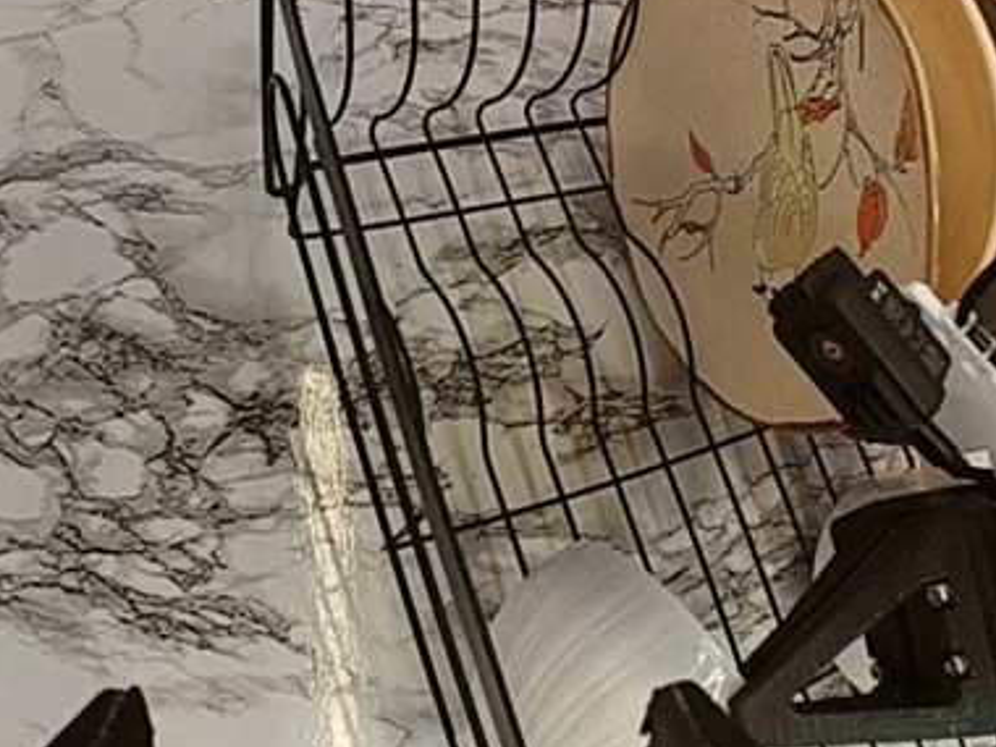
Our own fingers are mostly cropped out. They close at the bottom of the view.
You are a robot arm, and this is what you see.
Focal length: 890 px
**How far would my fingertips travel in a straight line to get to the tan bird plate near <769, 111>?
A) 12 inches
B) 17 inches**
A

